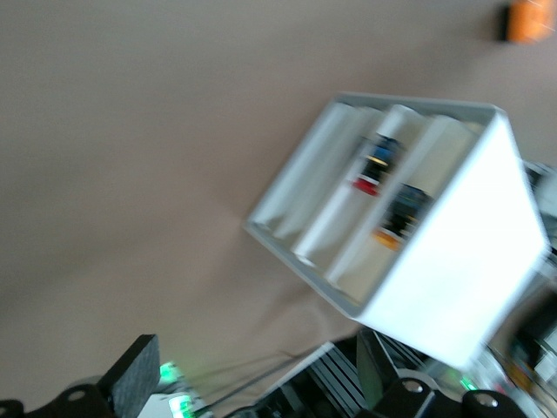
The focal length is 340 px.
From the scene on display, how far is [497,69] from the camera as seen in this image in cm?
78.1

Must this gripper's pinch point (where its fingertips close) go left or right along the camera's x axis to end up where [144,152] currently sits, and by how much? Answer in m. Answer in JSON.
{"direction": "left", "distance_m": 0.178}

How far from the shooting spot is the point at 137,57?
1.366 ft

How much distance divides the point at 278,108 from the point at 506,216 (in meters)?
0.365

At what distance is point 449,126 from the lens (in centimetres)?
41.1

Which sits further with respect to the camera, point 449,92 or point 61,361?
point 449,92

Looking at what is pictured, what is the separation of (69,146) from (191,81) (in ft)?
0.581

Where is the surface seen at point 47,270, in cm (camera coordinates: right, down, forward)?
(-31.7, 7.8, 45.3)

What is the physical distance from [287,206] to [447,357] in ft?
1.141

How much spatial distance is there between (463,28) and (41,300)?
885 mm

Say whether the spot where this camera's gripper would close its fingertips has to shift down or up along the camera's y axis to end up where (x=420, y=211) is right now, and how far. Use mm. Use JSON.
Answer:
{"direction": "up", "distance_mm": 64}

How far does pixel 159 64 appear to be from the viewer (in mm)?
432

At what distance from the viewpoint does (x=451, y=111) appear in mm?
404

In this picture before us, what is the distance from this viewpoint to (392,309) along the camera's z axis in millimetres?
382

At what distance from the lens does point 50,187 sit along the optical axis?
42.0cm

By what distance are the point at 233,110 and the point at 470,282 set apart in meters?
0.418

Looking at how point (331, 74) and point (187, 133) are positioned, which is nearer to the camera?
point (187, 133)

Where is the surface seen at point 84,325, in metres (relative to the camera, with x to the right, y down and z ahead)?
(-0.298, 0.171, 0.508)

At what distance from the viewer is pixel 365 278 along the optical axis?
1.350ft

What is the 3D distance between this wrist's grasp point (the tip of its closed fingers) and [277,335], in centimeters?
61.1

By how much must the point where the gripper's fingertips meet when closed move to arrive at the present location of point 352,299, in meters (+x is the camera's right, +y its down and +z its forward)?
(0.094, 0.039, 0.231)

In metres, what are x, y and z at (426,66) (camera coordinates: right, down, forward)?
(0.287, -0.290, 0.664)

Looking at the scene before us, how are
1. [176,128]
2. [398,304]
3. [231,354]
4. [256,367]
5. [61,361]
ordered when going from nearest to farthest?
[398,304] → [176,128] → [61,361] → [231,354] → [256,367]

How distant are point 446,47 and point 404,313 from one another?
56.0 centimetres

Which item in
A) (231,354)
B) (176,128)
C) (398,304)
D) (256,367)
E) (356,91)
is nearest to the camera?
(398,304)

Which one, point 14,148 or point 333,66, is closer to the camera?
point 14,148

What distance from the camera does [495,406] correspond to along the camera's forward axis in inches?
3.62
